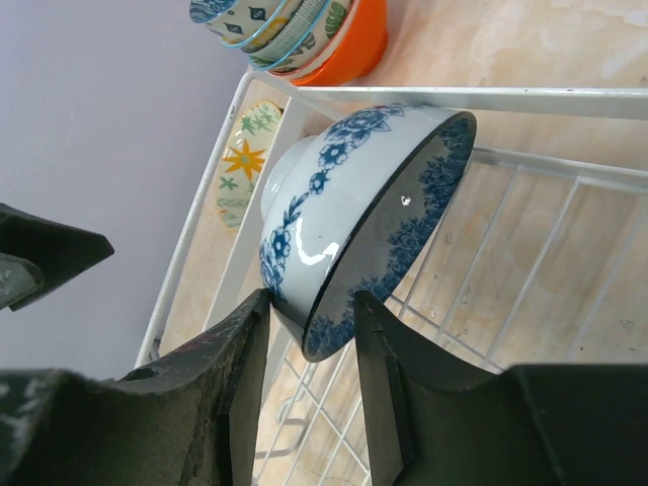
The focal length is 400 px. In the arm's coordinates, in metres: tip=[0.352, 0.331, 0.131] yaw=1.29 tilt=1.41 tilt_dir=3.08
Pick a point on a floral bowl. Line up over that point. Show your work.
Floral bowl: pixel (356, 197)
Spot straight below the gripper: (483, 339)
Gap right in the picture: about 0.043 m (measured parallel to the ground, though from here the point appears left of the landing spot)
Gap up in the picture: about 0.018 m
Picture right, in the arm's axes = (cos(yaw), sin(yaw)) = (cos(1.29), sin(1.29)) = (0.277, 0.961)
Picture up, in the arm's axes = (-sin(yaw), cos(yaw)) = (-0.961, 0.277)
Move = gap right * picture right + gap up * picture up = 0.043 * (0.277, 0.961) + 0.018 * (-0.961, 0.277) = (-0.005, 0.046) m
Goal = tip + move = (0.352, 0.331) + (-0.005, 0.046) = (0.347, 0.377) m
Length of the move = sqrt((-0.005)^2 + 0.046^2) = 0.046 m
Lined up already (within 0.02 m)? 0.046 >= 0.02, so no
